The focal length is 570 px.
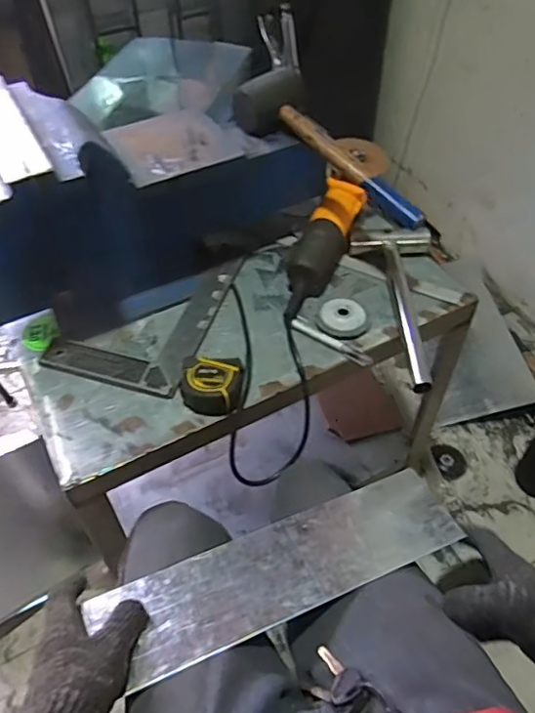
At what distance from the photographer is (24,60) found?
1.47 m

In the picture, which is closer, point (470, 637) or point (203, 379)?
point (470, 637)

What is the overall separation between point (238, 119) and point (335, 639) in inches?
25.78

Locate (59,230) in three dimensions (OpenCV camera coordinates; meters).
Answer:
(-0.244, -0.148, 0.666)

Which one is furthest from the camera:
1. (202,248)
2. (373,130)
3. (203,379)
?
(373,130)

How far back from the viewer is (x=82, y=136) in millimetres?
643

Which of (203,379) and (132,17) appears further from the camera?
(132,17)

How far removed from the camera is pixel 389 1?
1.53 meters

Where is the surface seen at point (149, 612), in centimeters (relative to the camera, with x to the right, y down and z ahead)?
(-11.1, 24.2, 53.7)

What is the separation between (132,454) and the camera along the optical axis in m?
0.65

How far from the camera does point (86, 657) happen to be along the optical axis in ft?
1.52

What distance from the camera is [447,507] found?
1149 mm

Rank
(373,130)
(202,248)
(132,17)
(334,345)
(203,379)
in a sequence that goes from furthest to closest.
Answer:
(373,130)
(132,17)
(202,248)
(334,345)
(203,379)

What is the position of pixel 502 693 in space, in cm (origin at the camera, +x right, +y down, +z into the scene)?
(20.1, 28.9, 48.8)

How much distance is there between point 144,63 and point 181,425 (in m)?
0.80

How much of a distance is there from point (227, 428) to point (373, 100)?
1.40 metres

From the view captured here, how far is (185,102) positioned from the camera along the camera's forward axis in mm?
1173

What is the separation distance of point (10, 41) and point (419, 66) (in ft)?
3.42

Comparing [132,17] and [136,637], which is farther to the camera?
[132,17]

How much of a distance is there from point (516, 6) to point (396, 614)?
1299 mm

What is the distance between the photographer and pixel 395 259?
0.85 m

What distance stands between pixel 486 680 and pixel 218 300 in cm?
54.9

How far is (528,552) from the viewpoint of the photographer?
3.650ft
